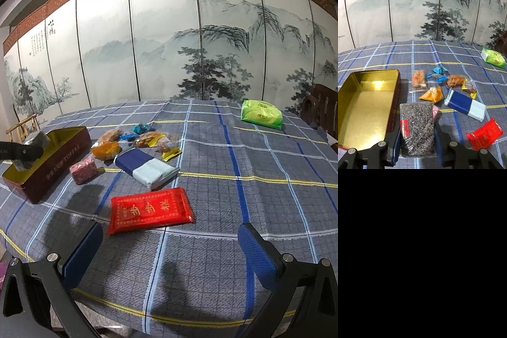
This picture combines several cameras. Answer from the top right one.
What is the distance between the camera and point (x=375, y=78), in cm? about 31.5 cm
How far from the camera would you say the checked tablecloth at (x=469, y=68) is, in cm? about 40.8 cm
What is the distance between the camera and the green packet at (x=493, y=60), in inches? about 17.4 in
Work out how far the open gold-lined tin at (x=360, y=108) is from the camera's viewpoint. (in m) about 0.247 m
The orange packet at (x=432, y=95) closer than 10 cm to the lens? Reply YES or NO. NO
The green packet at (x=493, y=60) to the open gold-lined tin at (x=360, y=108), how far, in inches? about 24.4 in
